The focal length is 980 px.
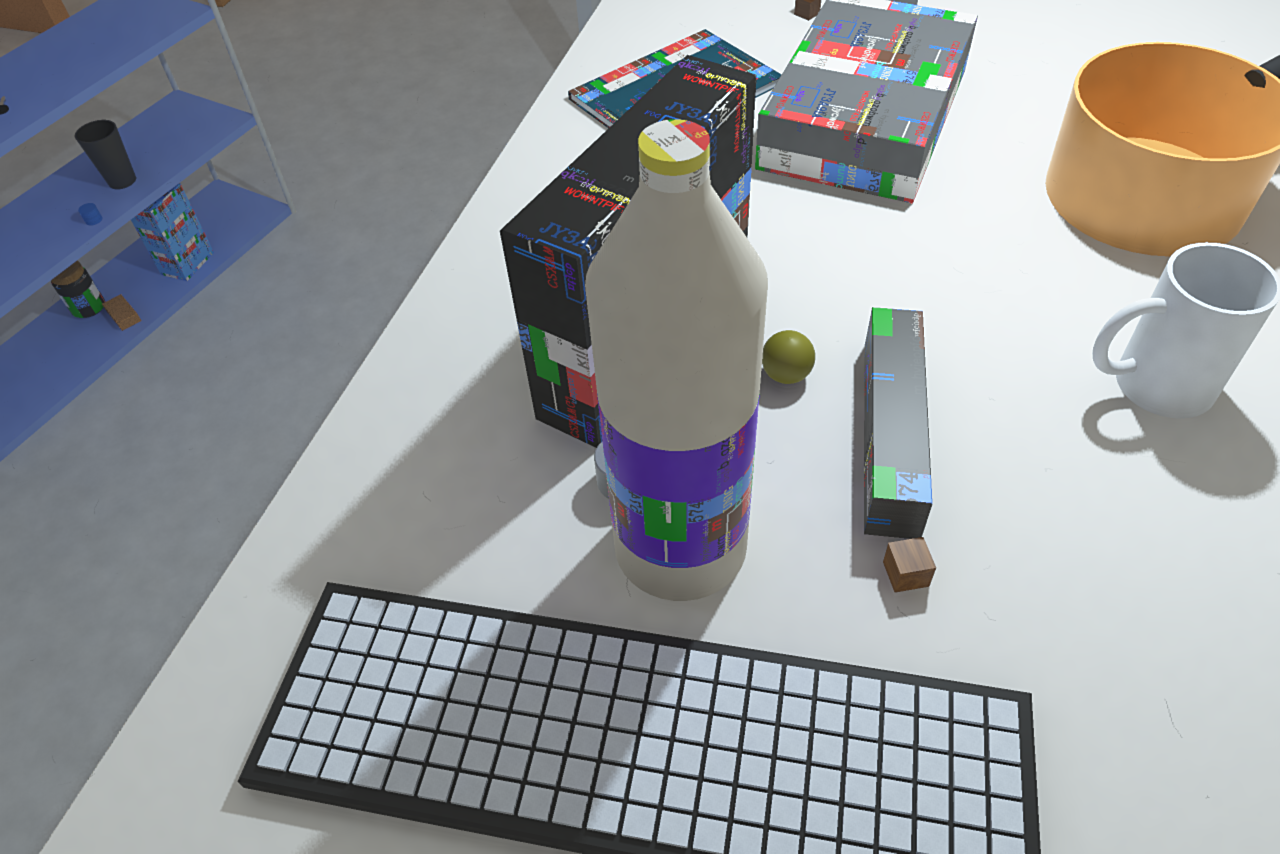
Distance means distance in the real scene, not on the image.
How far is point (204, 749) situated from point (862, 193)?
675 millimetres

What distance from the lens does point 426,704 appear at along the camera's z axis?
0.570 meters

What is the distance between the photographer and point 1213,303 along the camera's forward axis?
0.695 m

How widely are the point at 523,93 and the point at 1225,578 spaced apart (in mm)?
2001

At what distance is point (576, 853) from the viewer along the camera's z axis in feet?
1.740

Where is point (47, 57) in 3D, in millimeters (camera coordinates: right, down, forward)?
(-978, -610, 1623)

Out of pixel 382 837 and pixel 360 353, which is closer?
pixel 382 837

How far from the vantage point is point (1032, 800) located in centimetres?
52.5

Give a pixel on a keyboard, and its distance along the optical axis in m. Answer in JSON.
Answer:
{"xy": [637, 738], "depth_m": 0.555}

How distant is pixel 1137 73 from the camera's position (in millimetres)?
861

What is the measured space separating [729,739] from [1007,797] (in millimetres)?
150

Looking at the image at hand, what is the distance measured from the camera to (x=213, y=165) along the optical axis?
216.8 cm

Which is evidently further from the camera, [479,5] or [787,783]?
[479,5]

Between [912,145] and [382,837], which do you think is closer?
[382,837]

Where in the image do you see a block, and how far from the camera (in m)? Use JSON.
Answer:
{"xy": [909, 564], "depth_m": 0.609}

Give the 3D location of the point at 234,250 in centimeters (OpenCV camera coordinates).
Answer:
(-80.6, -35.1, 195.4)

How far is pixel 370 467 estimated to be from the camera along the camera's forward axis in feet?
2.309

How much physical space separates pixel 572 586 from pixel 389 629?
11.7 centimetres

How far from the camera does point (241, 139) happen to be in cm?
222.8
